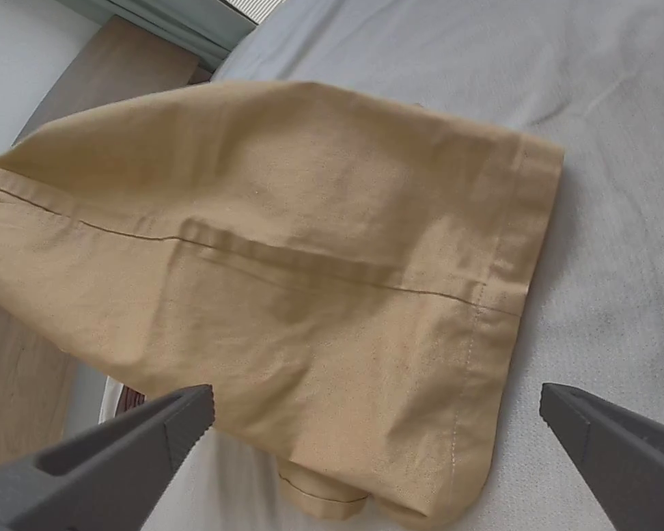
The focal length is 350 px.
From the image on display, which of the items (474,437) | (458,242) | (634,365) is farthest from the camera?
(458,242)

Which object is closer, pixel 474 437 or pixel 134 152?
pixel 474 437

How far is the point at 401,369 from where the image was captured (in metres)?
0.161

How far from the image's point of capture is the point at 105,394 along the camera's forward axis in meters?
0.744

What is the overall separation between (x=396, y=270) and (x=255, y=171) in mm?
99

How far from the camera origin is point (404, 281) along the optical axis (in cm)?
18.0

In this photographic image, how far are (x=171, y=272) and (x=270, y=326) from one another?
0.063m

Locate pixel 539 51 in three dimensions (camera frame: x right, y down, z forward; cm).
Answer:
(13.9, -14.2, 18.6)

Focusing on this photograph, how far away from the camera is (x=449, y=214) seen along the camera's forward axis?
0.584 ft

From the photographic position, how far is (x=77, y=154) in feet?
0.714

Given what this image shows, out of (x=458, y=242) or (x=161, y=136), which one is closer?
(x=458, y=242)

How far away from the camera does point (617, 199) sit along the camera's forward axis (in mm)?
134

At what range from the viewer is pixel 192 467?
38.4 centimetres

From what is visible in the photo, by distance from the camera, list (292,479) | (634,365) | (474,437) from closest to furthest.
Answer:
(634,365) → (474,437) → (292,479)

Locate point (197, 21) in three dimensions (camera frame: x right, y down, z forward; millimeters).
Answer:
(-512, -848, 1054)

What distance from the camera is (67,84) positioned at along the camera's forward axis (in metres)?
0.905

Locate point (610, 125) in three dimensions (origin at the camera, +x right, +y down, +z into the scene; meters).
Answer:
(0.145, -0.070, 0.141)

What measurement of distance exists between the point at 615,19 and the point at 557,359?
0.209 metres

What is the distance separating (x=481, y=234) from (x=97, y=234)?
0.237 m

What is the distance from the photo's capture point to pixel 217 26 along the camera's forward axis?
1.085m

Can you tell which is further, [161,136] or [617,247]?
[161,136]

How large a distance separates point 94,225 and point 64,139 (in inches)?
2.76

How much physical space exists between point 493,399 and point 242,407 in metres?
0.124
